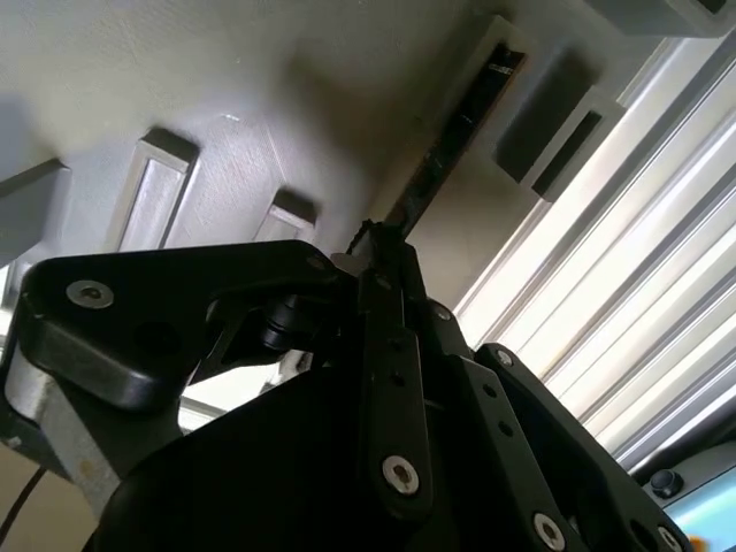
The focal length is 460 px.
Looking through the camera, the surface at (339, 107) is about 15.3 centimeters away.
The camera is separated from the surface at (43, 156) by 15.7 centimeters.
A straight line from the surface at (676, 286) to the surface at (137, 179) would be 23.0 centimeters long.
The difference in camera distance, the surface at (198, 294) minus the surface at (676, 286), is -12.5 centimeters.
